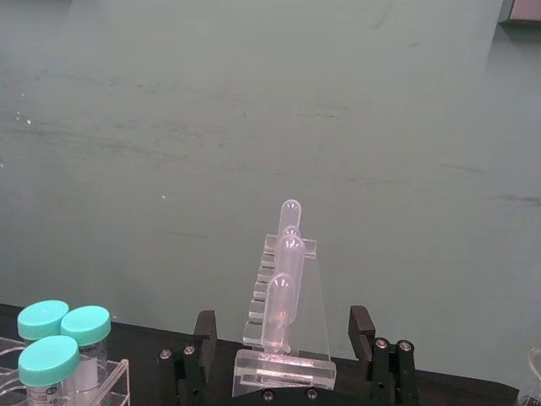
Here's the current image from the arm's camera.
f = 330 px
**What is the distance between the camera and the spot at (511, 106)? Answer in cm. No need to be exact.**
63 cm

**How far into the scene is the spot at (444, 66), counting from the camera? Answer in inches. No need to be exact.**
25 in

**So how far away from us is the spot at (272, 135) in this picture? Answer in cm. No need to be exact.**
69 cm

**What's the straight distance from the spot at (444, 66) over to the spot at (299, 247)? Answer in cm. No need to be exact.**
62 cm

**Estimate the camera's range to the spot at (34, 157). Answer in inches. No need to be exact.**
30 in

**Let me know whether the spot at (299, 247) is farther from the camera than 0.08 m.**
yes

